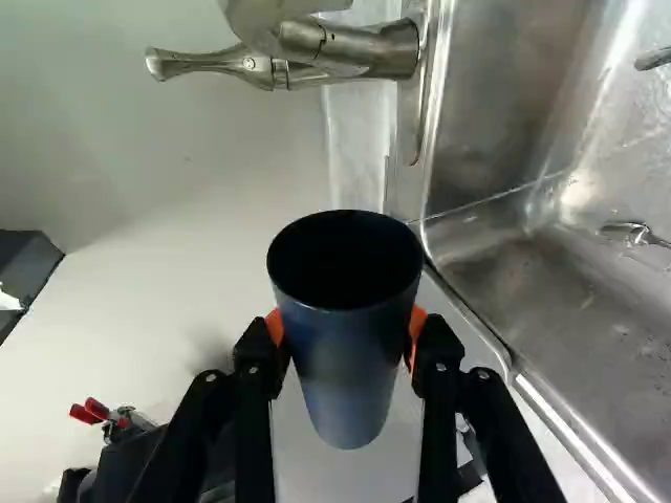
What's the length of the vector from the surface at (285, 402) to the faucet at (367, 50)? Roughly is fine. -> around 53 centimetres
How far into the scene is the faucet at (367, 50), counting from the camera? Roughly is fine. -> around 24 centimetres
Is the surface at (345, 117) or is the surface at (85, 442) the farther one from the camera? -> the surface at (85, 442)
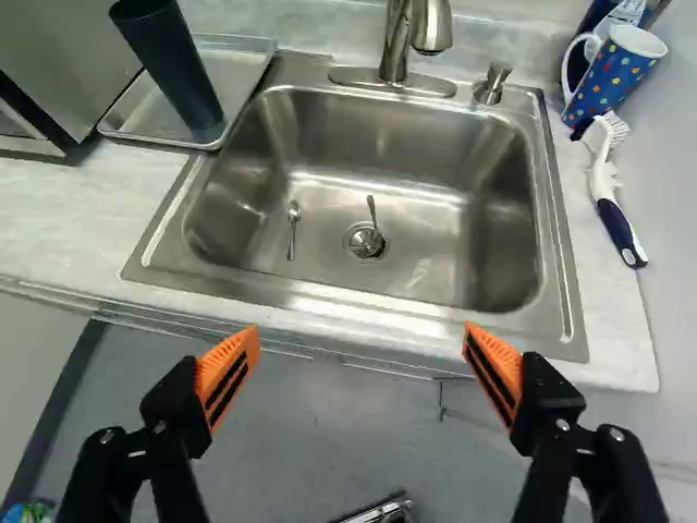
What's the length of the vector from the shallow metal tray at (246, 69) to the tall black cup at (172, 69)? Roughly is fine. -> around 21 centimetres
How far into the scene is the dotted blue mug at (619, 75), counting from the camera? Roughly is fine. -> around 39 centimetres
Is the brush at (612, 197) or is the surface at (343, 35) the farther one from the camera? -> the surface at (343, 35)
